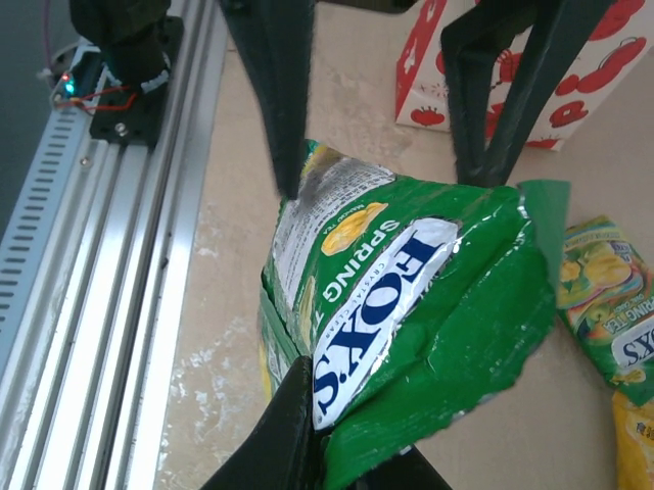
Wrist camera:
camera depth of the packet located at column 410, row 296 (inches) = 2.4
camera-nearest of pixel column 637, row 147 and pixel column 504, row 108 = pixel column 504, row 108
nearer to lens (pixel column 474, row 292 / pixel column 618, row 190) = pixel column 474, row 292
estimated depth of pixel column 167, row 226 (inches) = 15.9
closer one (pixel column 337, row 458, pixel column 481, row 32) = pixel column 337, row 458
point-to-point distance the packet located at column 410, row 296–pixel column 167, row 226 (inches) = 15.1
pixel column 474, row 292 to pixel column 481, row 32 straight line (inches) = 4.3
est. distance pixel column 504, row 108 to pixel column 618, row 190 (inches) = 18.4
